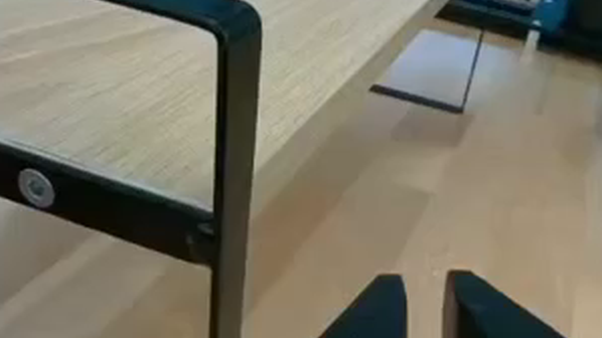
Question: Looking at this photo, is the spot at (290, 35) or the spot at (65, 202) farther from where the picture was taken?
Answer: spot at (290, 35)

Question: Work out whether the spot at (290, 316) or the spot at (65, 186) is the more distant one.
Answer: spot at (290, 316)

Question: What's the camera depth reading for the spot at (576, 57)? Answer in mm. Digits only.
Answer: 691

